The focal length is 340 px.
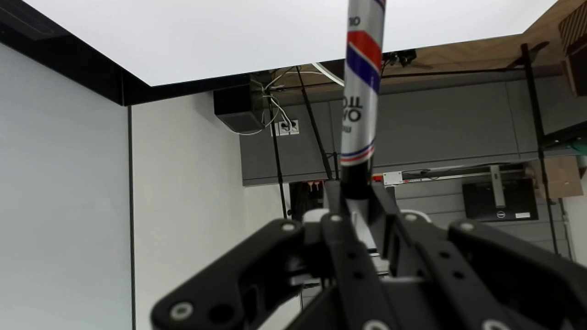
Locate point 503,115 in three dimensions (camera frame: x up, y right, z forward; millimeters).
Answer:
(433, 1767, 2864)

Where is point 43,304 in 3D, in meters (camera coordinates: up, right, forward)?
(-0.352, -0.641, 0.858)

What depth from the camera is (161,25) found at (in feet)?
1.78

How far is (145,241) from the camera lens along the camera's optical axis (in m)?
1.33

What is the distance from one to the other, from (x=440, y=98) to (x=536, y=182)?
3.634 feet

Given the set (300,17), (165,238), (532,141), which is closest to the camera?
(300,17)

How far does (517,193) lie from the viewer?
3031mm

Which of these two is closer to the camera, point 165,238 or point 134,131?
point 134,131

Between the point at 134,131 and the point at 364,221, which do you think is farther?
the point at 134,131

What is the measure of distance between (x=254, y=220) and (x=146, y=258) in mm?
1820

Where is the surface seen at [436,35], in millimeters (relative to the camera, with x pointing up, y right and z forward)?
(258, 277, 662)

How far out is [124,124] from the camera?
1.25m

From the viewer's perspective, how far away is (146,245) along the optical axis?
4.412ft

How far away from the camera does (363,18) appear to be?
13.6 centimetres

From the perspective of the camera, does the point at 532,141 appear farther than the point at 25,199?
Yes

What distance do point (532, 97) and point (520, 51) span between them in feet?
1.27

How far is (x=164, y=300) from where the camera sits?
8.7 cm

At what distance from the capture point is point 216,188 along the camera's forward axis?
2.29 metres

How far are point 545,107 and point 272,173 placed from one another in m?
2.29

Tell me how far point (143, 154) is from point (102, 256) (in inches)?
17.75

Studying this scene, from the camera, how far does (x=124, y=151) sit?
48.71 inches

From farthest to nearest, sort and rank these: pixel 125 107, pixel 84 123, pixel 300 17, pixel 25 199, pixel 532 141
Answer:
pixel 532 141 → pixel 125 107 → pixel 84 123 → pixel 25 199 → pixel 300 17

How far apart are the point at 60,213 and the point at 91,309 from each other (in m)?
0.32
